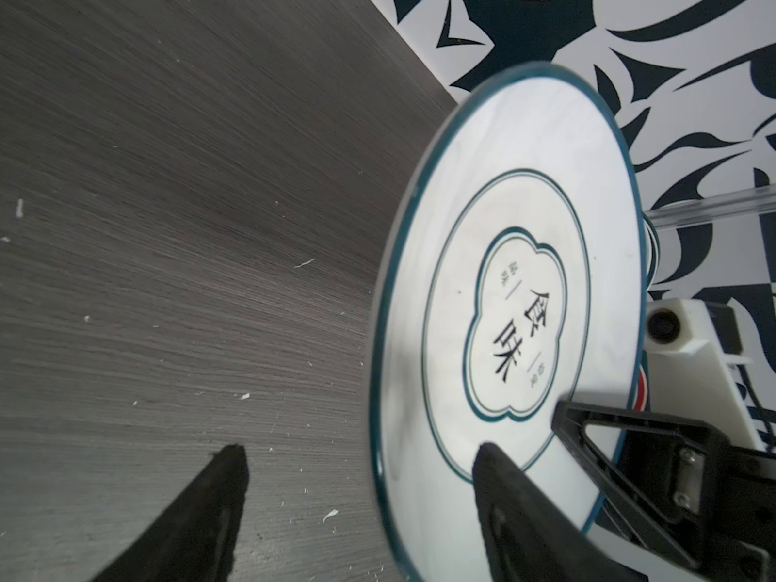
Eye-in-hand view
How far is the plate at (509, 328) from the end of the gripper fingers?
3.5 in.
